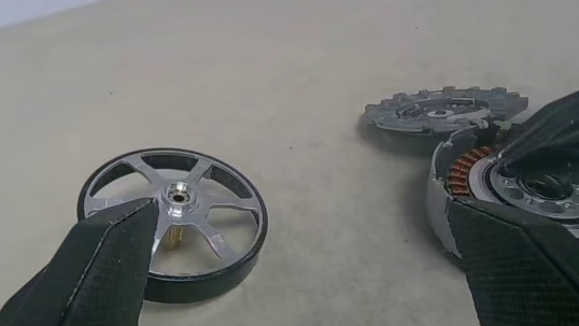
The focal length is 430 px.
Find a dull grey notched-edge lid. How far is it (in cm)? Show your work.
Pixel: (447, 110)
Endpoints: (364, 120), (527, 99)
Size in pixels = sqrt((527 - 364)^2 + (120 - 99)^2) = 164 px
True size ≈ 10.4 cm
Distance from the camera = focal length * true size / size in pixels = 430 * 10.4 / 164 = 27.3 cm
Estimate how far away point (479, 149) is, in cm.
22.5
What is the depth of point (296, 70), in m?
0.376
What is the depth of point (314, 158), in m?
0.268
